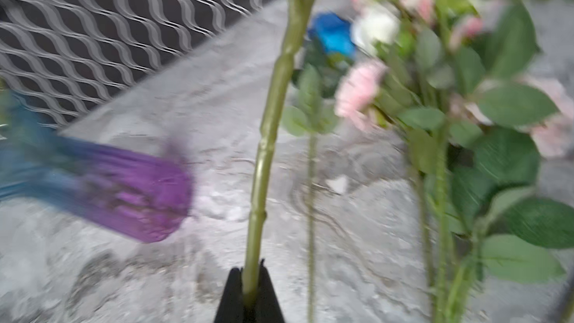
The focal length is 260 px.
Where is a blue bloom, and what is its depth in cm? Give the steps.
Location: (330, 28)
Opposite edges: (329, 53), (335, 14)
Size in pixels = sqrt((335 - 329)^2 + (53 - 14)^2) = 39 px
Physical size ≈ 4.6 cm
Depth = focal length * physical size / size in pixels = 260 * 4.6 / 39 = 30.7 cm
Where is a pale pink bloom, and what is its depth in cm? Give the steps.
Location: (356, 94)
Opposite edges: (351, 121), (366, 60)
Size in pixels = sqrt((366 - 351)^2 + (121 - 60)^2) = 63 px
Physical size ≈ 6.5 cm
Depth = focal length * physical size / size in pixels = 260 * 6.5 / 63 = 26.8 cm
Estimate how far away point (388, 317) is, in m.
0.220
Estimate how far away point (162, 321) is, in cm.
32.1
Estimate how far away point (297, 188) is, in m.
0.303
